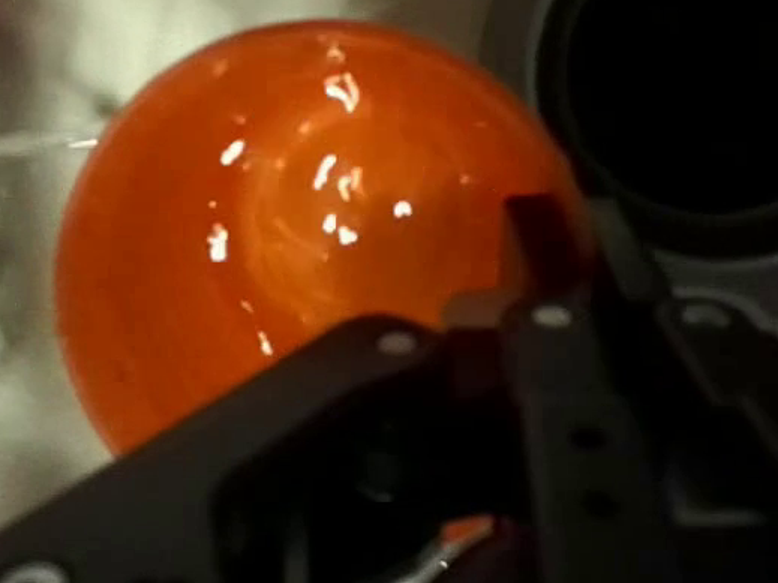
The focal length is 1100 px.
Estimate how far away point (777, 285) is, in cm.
25.4
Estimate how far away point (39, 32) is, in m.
0.288
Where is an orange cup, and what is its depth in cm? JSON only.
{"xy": [300, 179], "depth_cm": 20.9}
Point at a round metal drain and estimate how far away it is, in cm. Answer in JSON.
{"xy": [741, 32], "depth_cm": 25.6}
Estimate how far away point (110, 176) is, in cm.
18.8
